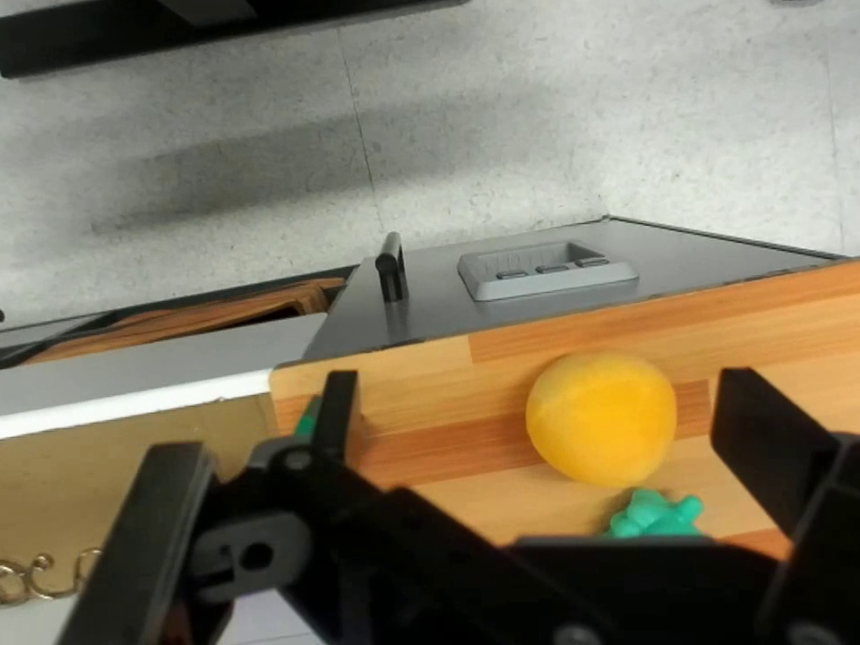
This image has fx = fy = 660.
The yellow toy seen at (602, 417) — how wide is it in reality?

~7.3 centimeters

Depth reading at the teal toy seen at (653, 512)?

~32.5 centimeters

